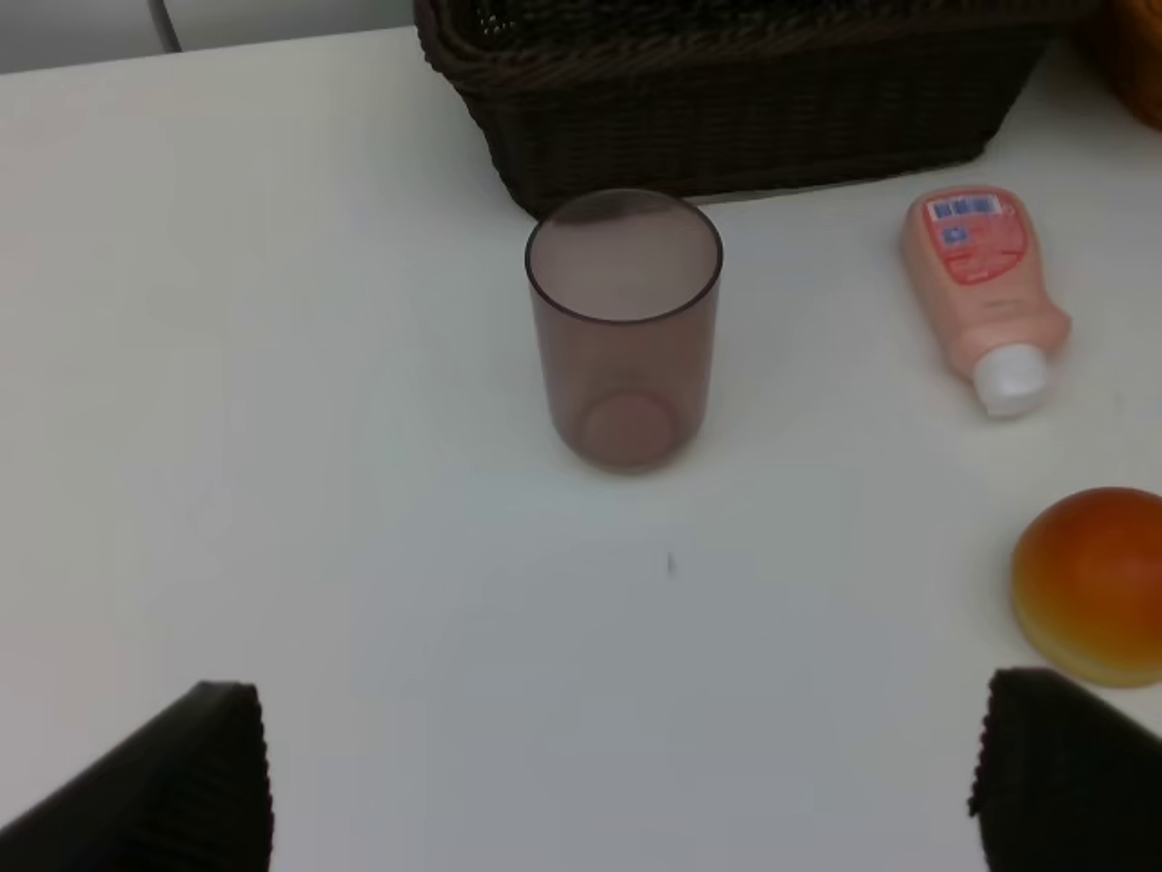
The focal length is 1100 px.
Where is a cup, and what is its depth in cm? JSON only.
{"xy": [621, 327], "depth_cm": 35.7}
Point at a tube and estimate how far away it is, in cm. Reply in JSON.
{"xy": [981, 293], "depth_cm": 44.3}
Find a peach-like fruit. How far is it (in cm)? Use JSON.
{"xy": [1090, 582], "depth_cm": 35.0}
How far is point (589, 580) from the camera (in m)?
0.407
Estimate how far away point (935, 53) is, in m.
0.462
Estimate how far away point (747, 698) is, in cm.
37.6
